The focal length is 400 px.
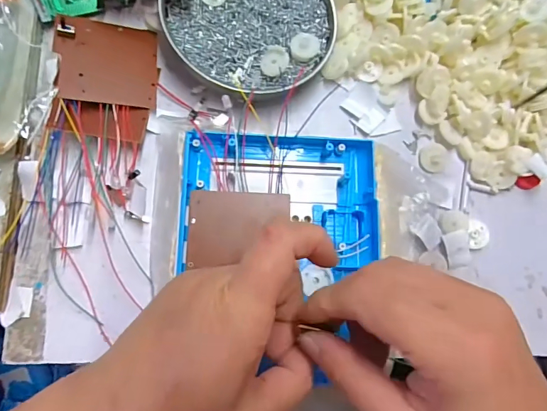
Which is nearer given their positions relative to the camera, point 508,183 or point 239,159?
point 239,159

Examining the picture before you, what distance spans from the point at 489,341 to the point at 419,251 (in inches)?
6.64

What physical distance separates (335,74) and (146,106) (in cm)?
15.4

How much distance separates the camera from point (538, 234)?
0.330 metres

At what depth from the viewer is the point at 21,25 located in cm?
30.5

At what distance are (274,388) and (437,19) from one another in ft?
1.009

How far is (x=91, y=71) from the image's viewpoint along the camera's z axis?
29.9cm

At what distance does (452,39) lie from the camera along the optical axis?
322 millimetres

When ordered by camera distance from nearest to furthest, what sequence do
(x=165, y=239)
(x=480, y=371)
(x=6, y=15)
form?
(x=480, y=371) < (x=165, y=239) < (x=6, y=15)

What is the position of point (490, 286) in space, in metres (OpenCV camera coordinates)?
(0.173, 0.064, 0.319)

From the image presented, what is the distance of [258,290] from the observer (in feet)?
0.538

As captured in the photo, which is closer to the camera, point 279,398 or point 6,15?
point 279,398

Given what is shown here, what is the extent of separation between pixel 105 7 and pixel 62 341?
0.259 metres

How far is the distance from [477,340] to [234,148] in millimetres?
185

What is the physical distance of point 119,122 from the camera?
0.294 meters

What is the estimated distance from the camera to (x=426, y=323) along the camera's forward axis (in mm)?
153

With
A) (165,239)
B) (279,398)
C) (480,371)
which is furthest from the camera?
(165,239)

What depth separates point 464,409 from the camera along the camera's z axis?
14.3 cm

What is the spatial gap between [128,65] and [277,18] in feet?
0.415

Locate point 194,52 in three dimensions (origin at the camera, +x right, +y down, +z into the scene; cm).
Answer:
(-6.2, -12.0, 31.2)

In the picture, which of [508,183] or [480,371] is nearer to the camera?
[480,371]

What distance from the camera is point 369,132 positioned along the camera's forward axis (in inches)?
12.98

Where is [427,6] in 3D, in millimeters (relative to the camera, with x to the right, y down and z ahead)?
(126, -163, 328)
